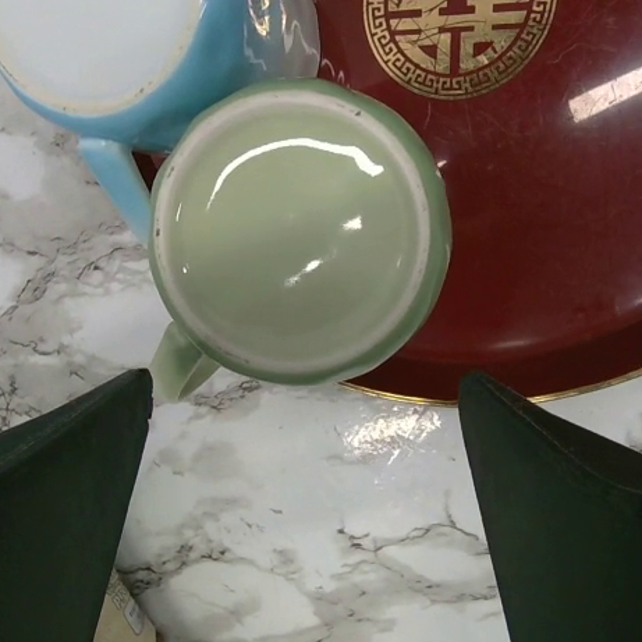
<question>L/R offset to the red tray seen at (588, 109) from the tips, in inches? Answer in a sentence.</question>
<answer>The TCP must translate sideways to align with the red tray seen at (588, 109), by 4.1 inches to the right.</answer>
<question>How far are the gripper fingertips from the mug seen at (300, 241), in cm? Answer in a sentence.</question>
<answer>The separation between the fingertips and the mug seen at (300, 241) measures 3.9 centimeters.</answer>
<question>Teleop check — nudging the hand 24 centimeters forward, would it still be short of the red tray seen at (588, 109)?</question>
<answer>No</answer>
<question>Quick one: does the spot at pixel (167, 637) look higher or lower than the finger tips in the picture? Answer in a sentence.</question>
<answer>The spot at pixel (167, 637) is lower in the picture.</answer>
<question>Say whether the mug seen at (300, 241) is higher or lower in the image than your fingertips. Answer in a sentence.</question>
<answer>In the image, the mug seen at (300, 241) appears higher than the fingertips.</answer>
